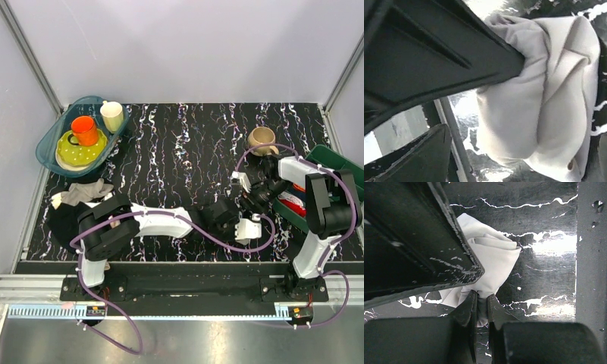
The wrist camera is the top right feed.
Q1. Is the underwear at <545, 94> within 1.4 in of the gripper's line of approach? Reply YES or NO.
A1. YES

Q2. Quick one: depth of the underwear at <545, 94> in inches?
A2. ~7.0 in

